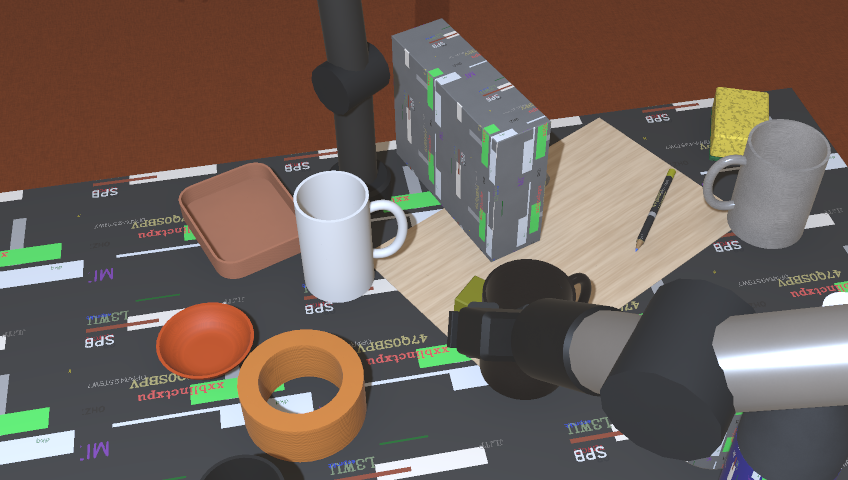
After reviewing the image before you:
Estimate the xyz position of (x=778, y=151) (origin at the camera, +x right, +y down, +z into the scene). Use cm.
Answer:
(37.6, -9.4, 110.6)

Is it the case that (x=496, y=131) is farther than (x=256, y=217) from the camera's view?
No

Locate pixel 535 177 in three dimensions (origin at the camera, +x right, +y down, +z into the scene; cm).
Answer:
(11.1, -6.2, 104.0)

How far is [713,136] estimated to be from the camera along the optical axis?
46.72 inches

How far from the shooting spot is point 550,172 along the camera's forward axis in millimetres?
1190

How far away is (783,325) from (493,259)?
2.068ft

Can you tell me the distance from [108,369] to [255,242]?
0.677 feet

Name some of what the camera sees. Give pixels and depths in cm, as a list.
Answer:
- box [470,138]: 102.3 cm

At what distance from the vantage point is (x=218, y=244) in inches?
43.89

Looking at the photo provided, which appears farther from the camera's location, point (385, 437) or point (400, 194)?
point (400, 194)

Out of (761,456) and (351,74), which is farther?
(351,74)

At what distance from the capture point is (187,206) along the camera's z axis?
1.16 metres

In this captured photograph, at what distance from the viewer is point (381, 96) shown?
2257 millimetres

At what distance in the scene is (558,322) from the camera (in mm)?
574

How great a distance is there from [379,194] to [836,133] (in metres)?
1.37

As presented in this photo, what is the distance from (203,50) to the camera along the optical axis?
7.822 ft

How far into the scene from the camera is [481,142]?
3.294 ft

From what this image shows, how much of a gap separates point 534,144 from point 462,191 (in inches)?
4.49
